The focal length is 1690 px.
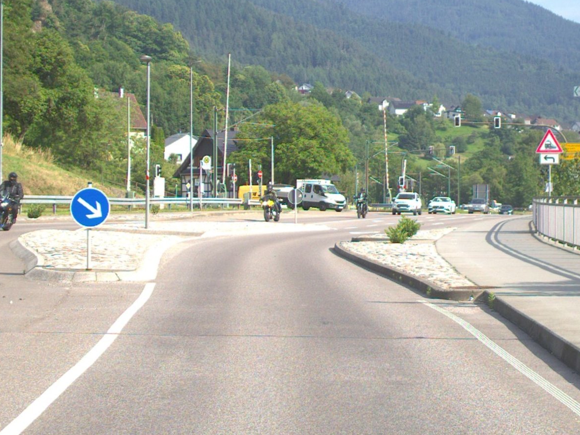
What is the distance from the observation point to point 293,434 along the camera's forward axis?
33.7 ft

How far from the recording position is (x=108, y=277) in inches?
994

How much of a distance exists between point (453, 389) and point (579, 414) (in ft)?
5.20

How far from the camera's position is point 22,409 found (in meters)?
11.1

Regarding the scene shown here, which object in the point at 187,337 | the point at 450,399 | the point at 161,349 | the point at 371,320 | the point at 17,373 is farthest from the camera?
the point at 371,320

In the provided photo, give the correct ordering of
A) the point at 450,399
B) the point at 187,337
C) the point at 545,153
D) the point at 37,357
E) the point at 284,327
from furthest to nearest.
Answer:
1. the point at 545,153
2. the point at 284,327
3. the point at 187,337
4. the point at 37,357
5. the point at 450,399

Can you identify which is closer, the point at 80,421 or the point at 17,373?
the point at 80,421

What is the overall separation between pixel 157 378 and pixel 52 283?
11.3 metres

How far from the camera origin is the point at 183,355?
49.3 feet

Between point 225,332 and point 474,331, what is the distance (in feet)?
8.76

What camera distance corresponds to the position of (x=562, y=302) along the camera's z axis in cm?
1987

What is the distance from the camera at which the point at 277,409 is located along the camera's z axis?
1133 cm

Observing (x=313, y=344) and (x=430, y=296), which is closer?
(x=313, y=344)

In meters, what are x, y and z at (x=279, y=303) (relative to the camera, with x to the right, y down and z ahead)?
(-0.14, 1.08, 21.34)

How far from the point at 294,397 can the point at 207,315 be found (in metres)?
7.04

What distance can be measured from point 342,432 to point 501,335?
282 inches

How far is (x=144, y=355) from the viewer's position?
48.7ft

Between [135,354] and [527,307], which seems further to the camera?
[527,307]

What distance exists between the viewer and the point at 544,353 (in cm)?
1562

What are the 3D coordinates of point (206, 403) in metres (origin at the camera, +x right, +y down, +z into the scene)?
(-0.58, 1.27, 11.66)

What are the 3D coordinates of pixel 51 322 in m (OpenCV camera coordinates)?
(-2.49, 1.10, 17.78)

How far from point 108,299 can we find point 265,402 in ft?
31.5

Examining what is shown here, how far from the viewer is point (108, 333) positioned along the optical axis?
16831 mm
